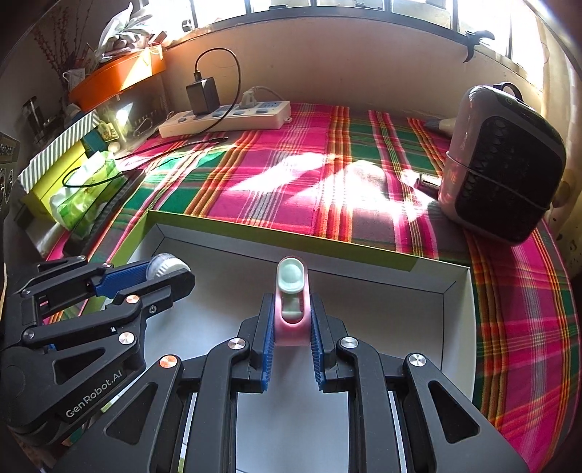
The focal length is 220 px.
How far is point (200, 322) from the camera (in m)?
0.137
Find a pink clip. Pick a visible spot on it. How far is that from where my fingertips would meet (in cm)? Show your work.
Where the fingertips would meet: at (291, 305), depth ≈ 12.9 cm
Pink clip: at (291, 293), depth ≈ 11.3 cm
Forward = object depth - fingertip depth = 11.3 - 12.9 = -1.6 cm
Right of the fingertips ≈ 0.0 cm
Down from the fingertips ≈ -1.1 cm
Straight-line distance = √(forward² + right² + down²) = √((-1.6)² + 0.0² + (-1.1)²) = 1.9 cm
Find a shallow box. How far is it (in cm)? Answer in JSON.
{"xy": [405, 304], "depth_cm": 13.1}
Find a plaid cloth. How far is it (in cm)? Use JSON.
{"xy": [334, 174], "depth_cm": 22.4}
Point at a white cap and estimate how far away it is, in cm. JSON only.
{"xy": [164, 263], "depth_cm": 12.6}
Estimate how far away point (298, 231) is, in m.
0.180
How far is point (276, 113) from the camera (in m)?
0.293
